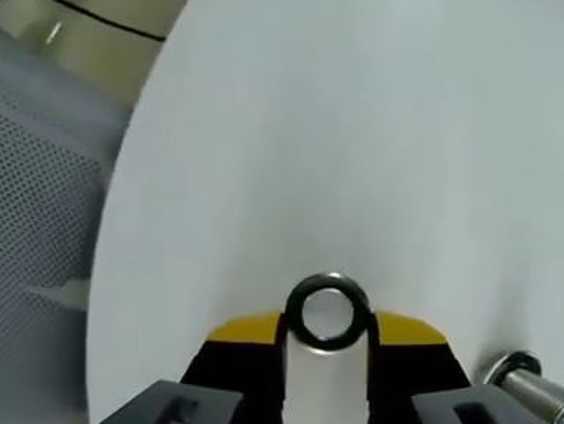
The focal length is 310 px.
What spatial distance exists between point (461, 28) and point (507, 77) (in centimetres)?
4.3

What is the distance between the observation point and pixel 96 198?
0.180 m

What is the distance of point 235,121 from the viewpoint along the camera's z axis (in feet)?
0.521

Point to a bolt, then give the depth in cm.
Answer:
[539,396], 7.3 cm

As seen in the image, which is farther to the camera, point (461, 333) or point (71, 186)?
point (71, 186)

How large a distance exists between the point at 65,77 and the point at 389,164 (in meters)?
0.194

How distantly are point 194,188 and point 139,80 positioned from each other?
1184mm

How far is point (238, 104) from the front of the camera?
0.161 metres

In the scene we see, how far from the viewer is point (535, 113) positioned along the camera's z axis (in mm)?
131

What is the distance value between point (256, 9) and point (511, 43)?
17.1 centimetres

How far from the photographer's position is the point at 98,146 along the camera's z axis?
175 mm

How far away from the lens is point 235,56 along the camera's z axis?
167 mm

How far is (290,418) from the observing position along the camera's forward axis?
128 mm

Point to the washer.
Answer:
(294,315)

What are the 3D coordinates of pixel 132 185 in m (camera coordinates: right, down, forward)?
(-0.085, -0.013, 0.163)

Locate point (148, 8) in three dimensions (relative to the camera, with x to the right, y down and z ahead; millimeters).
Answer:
(-667, -933, 1162)

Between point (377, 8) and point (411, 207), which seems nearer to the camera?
point (411, 207)

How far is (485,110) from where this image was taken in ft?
0.449
